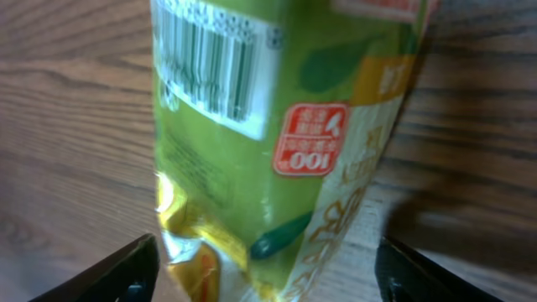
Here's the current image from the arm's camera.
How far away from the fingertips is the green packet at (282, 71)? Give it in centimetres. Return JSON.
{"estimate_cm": 6.5}
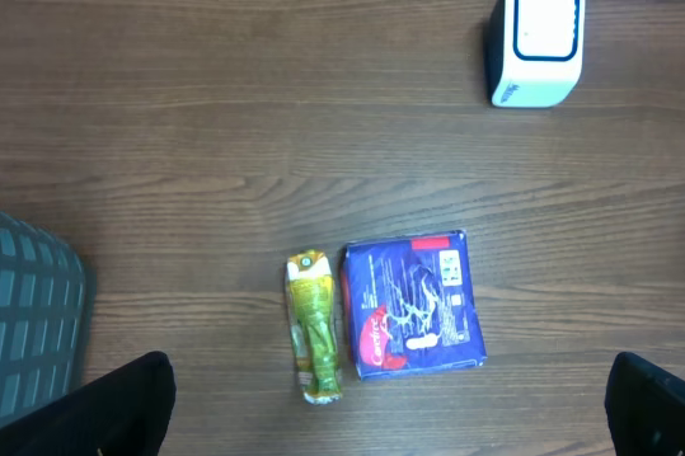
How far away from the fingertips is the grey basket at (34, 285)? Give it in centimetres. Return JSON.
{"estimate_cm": 34.4}
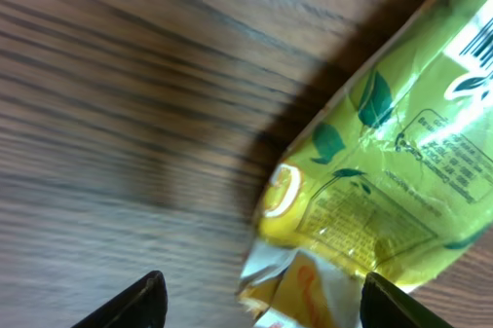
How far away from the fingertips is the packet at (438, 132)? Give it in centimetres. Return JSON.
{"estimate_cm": 6.9}
